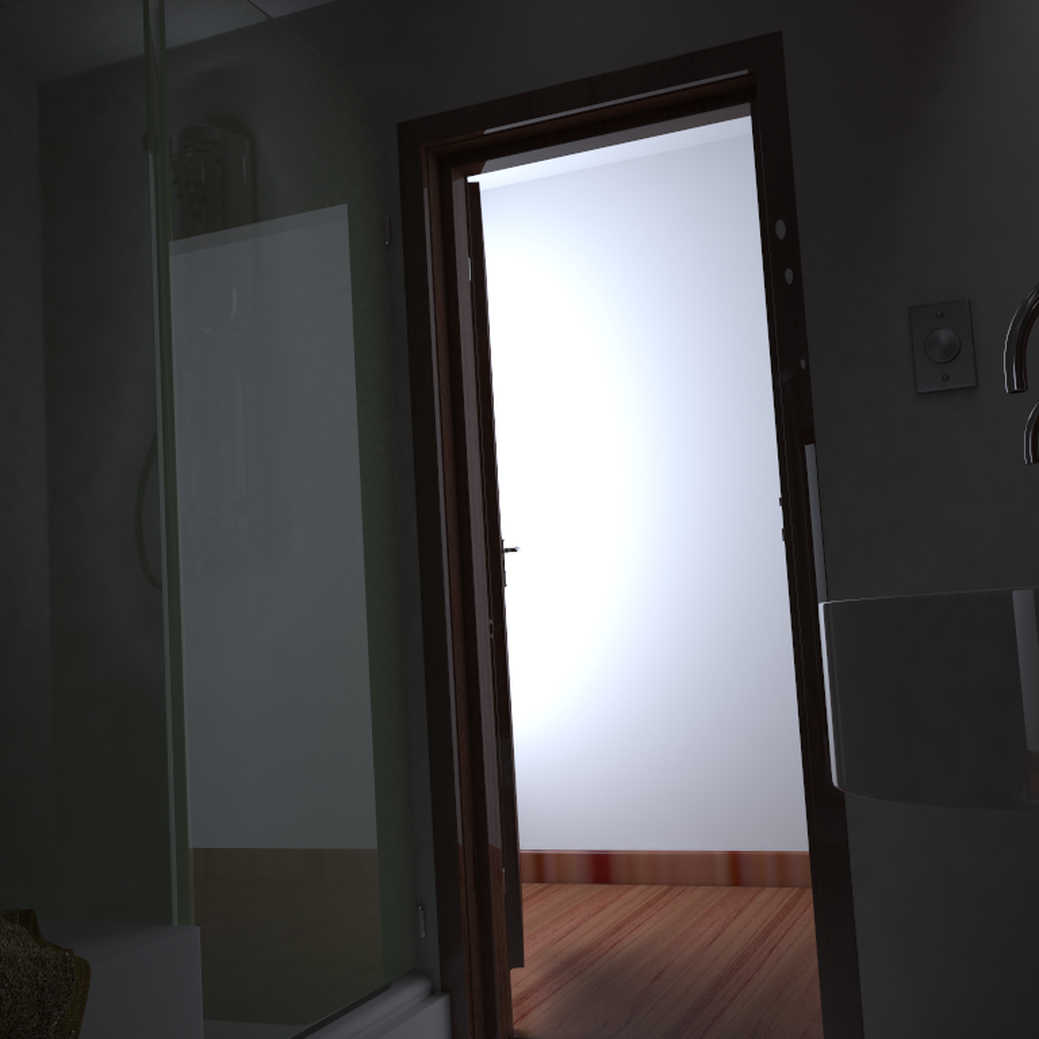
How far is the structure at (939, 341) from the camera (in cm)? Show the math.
Edges: (939, 303), (947, 390)
True size ~ 16.0 cm
Apparent size = sqrt((947 - 939)**2 + (390 - 303)**2) = 87 px
Focal length ~ 1200 px
Depth = focal length * true size / apparent size = 1200 * 16.0 / 87 = 220.7 cm
